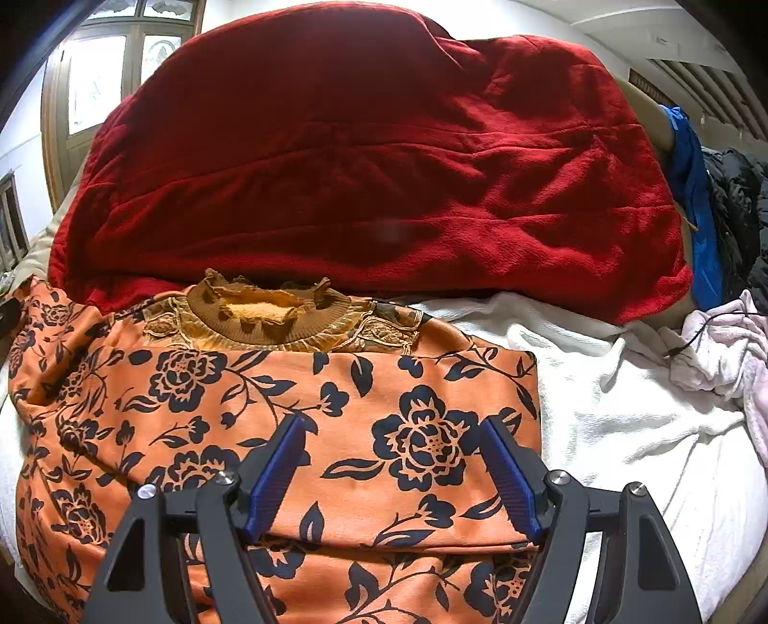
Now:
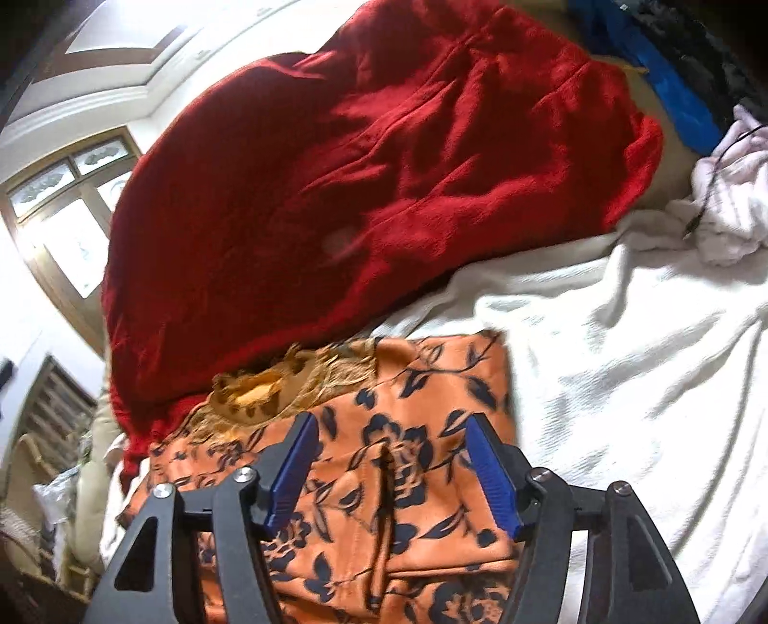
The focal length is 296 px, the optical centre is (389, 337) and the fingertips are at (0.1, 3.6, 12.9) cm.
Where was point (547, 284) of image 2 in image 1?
[565, 340]
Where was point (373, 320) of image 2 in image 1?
[411, 296]
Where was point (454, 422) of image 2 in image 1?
[506, 417]
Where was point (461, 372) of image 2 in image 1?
[512, 377]
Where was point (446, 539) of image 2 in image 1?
[487, 520]
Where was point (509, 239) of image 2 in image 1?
[553, 291]
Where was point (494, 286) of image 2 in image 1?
[526, 320]
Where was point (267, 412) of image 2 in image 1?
[271, 335]
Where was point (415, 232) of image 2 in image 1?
[487, 243]
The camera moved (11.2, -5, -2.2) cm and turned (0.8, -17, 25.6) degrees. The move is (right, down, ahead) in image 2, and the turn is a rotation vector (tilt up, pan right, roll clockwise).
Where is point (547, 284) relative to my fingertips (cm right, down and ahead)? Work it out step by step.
In image 1: (565, 340)
Lens distortion: too large to triangulate
Depth ≈ 25.0 cm
Right of the camera ≈ 15.1 cm
Down from the camera ≈ -5.1 cm
Offset = (right, down, depth) - fingertips = (15.1, -5.1, 25.0) - (0.1, 3.6, 12.9) = (15.0, -8.7, 12.1) cm
Would the fingertips close on that exact spot? no
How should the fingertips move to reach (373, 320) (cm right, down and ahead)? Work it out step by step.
In image 1: (411, 296)
Lens distortion: small
Without the rotation = (411, 296) rotated by (-0.8, 17, -25.6) degrees = (480, 272)
Shift in x = 480 - 373 = 107 px
Pixels from centre = 480 - 389 = 91 px
Depth = (focal length · move right - pixels from centre · move ahead) / shift = (296 · 11.2 - 91 · (-2.2)) / 107 = (3315.2 - (-200.2)) / 107 = 3515.4 / 107 = 32.9 cm
Right of the camera = (x - centre x) · depth / focal length = (373 - 389) · 32.9 / 296 = -1.8 cm
Down from the camera = (y - centre y) · depth / focal length = (320 - 337) · 32.9 / 296 = -1.9 cm
Offset = (right, down, depth) - fingertips = (-1.8, -1.9, 32.9) - (0.1, 3.6, 12.9) = (-1.9, -5.5, 20.0) cm
Would the fingertips close on that exact spot? no
